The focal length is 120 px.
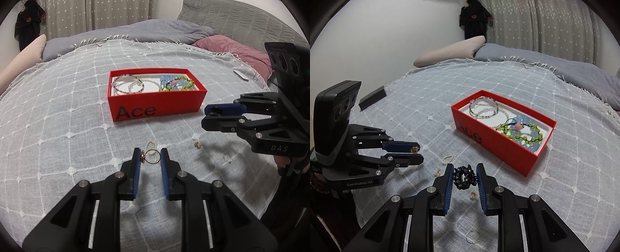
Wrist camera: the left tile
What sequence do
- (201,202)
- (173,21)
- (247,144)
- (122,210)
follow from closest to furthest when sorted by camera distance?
(201,202)
(122,210)
(247,144)
(173,21)

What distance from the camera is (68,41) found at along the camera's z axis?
539 mm

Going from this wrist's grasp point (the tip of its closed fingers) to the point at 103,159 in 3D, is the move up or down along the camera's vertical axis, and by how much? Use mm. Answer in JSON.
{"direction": "down", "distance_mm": 19}

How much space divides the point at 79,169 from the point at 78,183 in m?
0.098

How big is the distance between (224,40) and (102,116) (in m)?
1.031

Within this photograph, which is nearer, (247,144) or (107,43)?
(247,144)

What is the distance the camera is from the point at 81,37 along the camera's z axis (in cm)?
57.1

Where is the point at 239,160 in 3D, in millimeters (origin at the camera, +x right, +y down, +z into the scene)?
(165, 70, 165)

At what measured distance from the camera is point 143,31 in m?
0.861

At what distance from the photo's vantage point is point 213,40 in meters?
0.678

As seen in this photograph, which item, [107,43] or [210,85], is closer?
[210,85]

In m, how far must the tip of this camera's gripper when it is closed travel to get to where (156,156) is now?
0.044

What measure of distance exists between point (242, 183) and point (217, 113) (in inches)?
5.31

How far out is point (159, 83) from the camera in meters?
0.235

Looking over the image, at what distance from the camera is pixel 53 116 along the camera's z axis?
0.203 m

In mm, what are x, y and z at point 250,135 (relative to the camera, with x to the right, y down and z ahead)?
(93, 13, 81)

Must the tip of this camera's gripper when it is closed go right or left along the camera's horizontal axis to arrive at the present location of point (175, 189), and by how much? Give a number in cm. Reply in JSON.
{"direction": "right", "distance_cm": 1.7}

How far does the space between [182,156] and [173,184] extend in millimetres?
104

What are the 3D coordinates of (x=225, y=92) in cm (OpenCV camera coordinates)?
(23.7, -9.2, 31.1)

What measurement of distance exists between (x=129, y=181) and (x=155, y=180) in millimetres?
83

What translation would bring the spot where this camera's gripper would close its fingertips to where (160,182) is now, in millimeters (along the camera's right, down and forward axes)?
(14, 46, 14)

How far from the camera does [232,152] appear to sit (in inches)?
7.01

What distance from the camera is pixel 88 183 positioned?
66 mm

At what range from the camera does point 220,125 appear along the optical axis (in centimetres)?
11.5

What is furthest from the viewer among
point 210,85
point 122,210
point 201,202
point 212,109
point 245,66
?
point 245,66

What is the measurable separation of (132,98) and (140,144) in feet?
0.233

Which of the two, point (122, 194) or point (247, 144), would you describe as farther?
point (247, 144)
